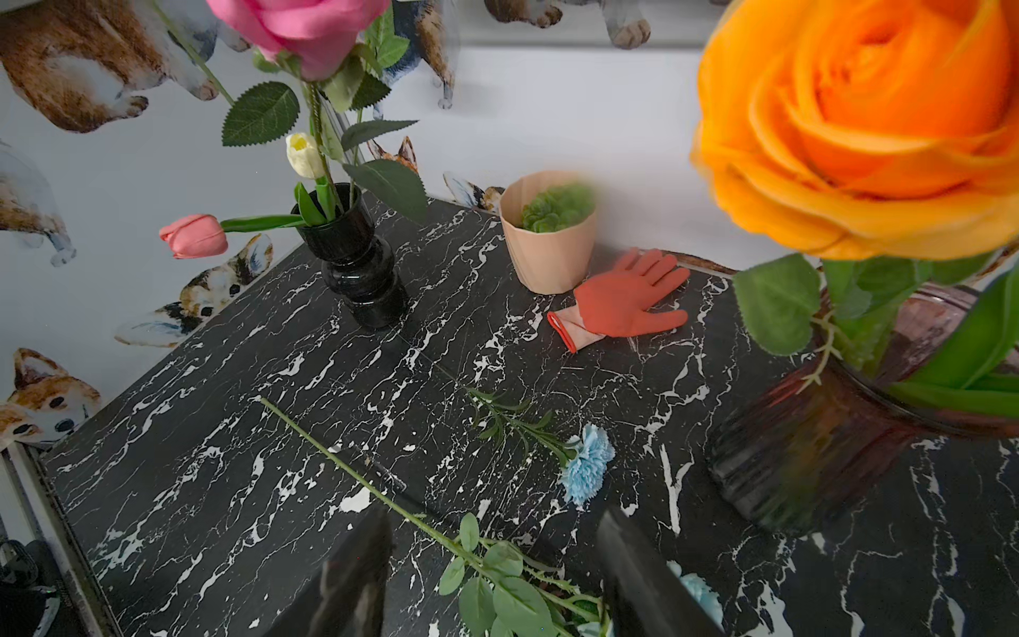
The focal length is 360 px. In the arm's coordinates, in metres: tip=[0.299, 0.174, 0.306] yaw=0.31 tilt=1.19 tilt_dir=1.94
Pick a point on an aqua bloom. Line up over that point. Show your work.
Aqua bloom: at (581, 479)
Where the gripper would land: (548, 616)
Gap right in the picture ≈ 0.041 m
Gap up in the picture ≈ 0.096 m
Picture right, in the arm's axes = (cos(yaw), sin(yaw)) = (cos(0.31), sin(0.31)) = (0.952, 0.305)
Picture up, in the arm's axes = (-sin(yaw), cos(yaw)) = (-0.305, 0.952)
Move = gap right × picture right + gap up × picture up = 0.041 × (0.952, 0.305) + 0.096 × (-0.305, 0.952) = (0.010, 0.104) m
Goal = tip + move = (0.299, 0.174) + (0.010, 0.104) = (0.309, 0.278) m
Distance to move = √(0.010² + 0.104²) = 0.104 m
Lined up before moving (within 0.02 m)? 0.104 ≥ 0.02, so no
